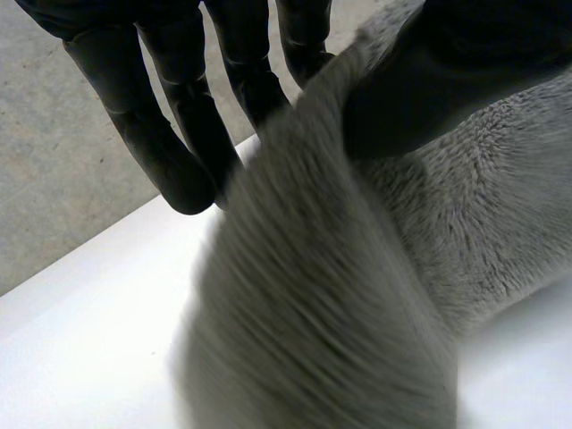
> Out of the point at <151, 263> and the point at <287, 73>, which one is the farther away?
point at <287, 73>
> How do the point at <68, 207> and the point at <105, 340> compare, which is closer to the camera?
point at <105, 340>
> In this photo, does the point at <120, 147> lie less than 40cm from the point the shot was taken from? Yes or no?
no
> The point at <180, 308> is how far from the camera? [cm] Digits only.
33.6
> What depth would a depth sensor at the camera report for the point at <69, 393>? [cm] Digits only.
30.4
